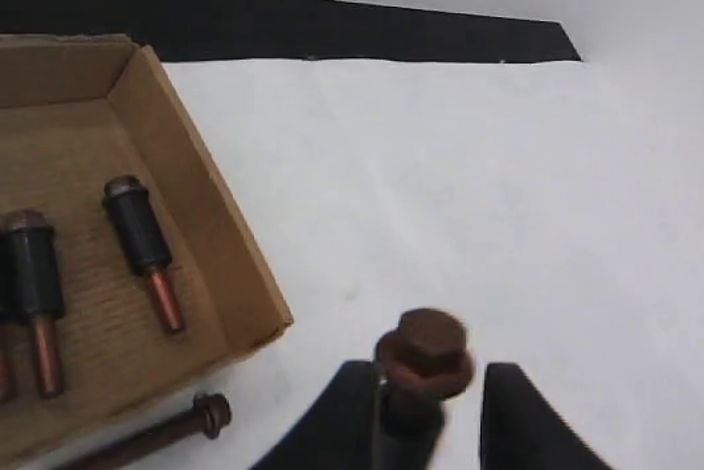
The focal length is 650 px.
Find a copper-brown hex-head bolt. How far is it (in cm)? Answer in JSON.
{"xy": [36, 280], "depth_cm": 25.7}
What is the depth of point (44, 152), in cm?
29.9
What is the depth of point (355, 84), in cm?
45.6
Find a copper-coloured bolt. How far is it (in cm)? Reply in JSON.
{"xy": [209, 415], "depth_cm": 28.3}
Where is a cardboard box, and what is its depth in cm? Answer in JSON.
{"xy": [93, 111], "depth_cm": 32.3}
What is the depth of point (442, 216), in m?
0.448
